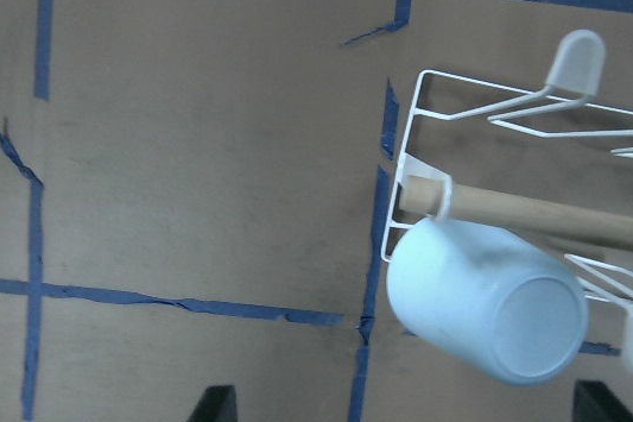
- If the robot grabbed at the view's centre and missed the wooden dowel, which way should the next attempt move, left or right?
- Right.
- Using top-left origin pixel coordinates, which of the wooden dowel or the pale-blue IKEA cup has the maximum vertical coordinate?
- The pale-blue IKEA cup.
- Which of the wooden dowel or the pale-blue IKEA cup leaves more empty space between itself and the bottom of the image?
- The wooden dowel.
